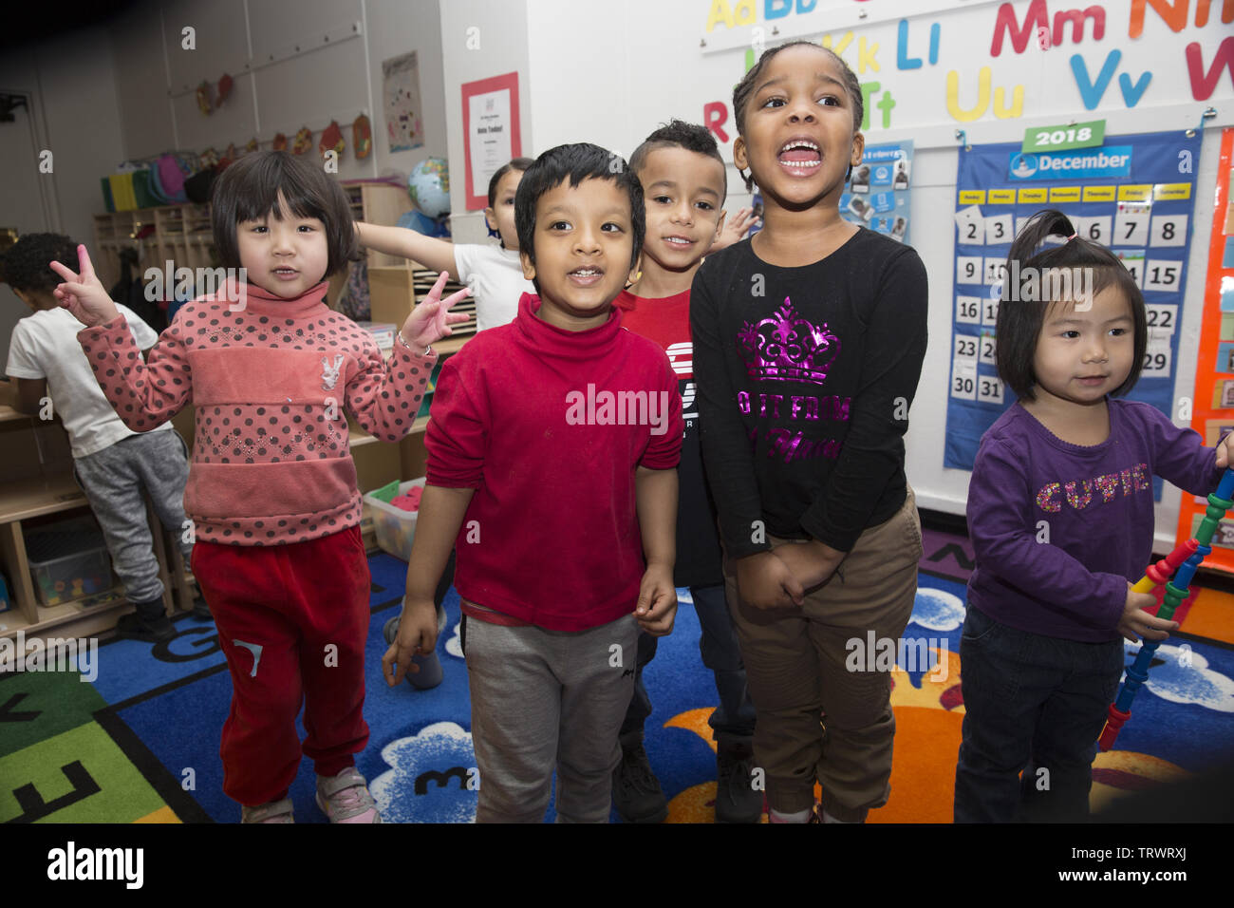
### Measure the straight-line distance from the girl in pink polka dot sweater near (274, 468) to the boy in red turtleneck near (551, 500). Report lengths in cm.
~45 cm

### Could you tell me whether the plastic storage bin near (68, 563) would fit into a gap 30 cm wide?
yes

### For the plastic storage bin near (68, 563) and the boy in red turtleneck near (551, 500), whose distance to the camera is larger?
the plastic storage bin

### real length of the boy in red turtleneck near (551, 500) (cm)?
~82 cm

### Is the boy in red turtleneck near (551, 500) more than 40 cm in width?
no

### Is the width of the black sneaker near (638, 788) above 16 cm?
no

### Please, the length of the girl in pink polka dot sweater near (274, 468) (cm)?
~94 cm

